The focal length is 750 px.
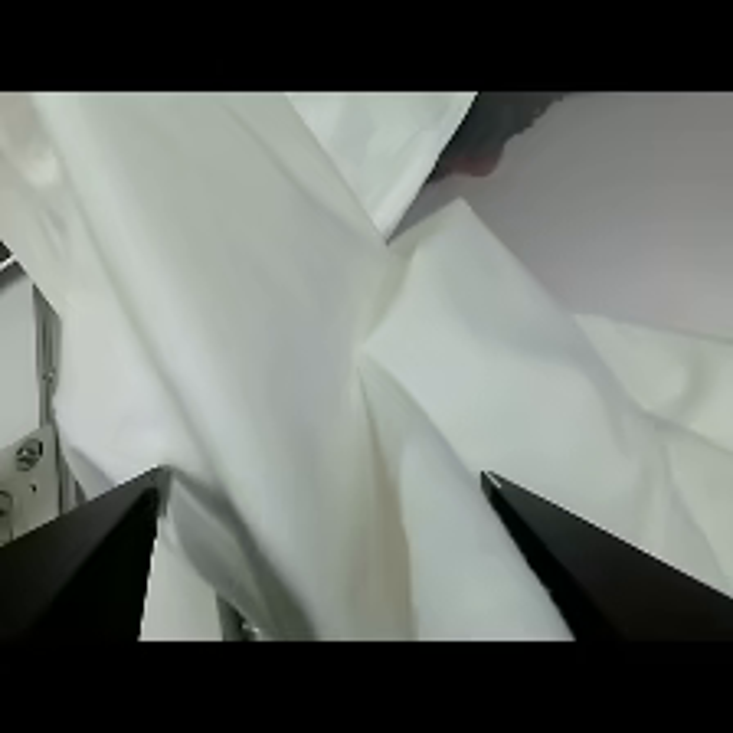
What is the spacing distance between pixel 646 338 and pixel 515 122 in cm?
16.6

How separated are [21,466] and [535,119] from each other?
0.372 m

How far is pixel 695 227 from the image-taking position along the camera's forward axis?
34.8 cm

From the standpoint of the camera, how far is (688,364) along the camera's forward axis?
0.318 meters

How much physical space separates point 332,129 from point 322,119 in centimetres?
1.4

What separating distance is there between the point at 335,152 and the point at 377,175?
41mm

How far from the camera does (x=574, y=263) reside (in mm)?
372

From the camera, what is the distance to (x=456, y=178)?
1.416 ft

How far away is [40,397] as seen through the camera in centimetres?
50.5

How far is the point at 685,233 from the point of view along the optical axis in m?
0.350

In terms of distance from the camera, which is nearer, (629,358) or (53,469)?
(629,358)

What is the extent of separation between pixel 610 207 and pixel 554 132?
0.064 metres

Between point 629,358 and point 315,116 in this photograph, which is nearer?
point 629,358

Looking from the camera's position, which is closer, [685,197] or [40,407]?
[685,197]

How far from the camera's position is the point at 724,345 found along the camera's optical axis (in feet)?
1.034

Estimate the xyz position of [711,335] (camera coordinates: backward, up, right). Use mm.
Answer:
(-323, 31, 169)

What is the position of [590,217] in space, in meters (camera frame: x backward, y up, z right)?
(-0.379, 0.095, 0.137)

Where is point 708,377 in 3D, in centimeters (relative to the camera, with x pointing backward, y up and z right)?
(-31.1, 1.2, 16.1)

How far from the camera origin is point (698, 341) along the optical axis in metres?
0.321

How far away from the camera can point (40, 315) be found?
0.549 metres

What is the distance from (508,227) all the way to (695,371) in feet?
0.427
